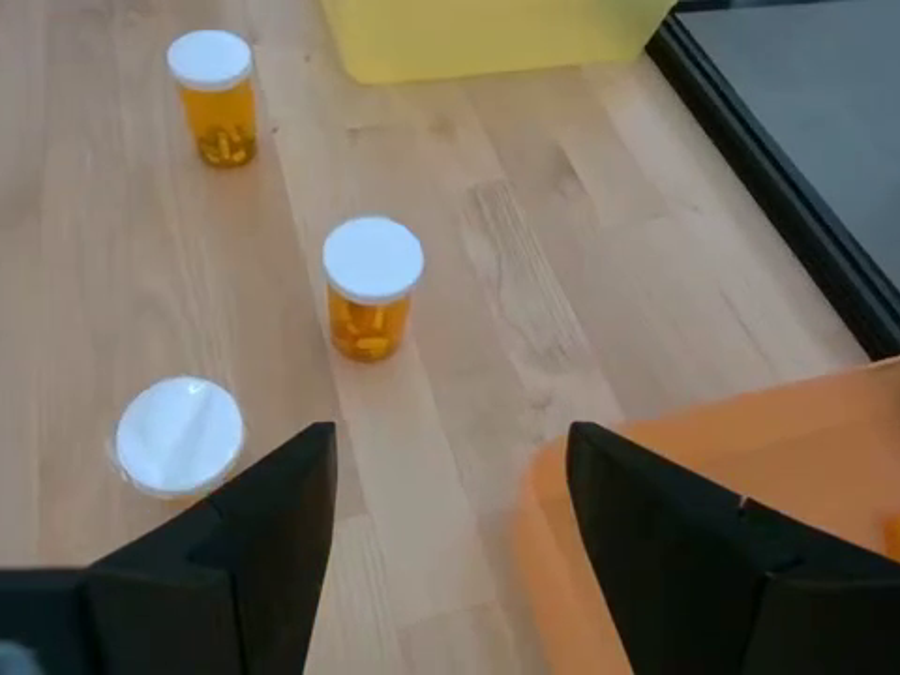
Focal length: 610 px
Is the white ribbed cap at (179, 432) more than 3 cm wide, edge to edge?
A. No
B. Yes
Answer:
B
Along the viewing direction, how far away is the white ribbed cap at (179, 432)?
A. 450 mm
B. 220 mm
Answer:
B
